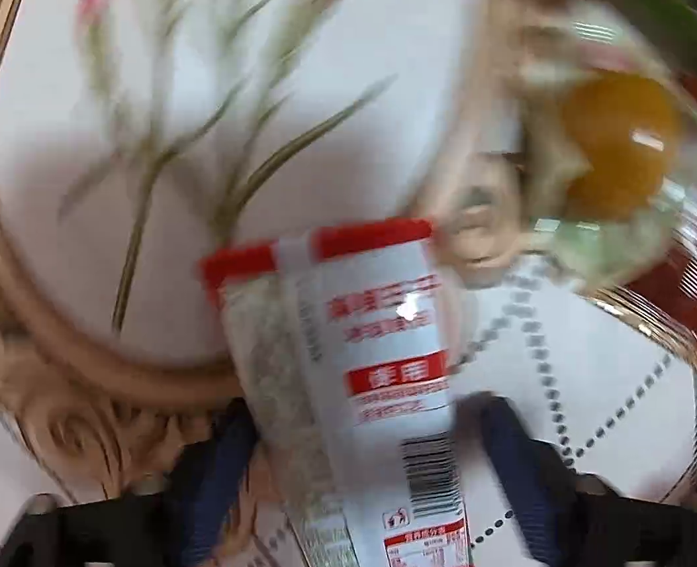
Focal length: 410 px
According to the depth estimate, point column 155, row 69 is 0.070 m from the camera.
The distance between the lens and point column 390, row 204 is 0.076 m.
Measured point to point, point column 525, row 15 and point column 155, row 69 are 0.081 m apart.
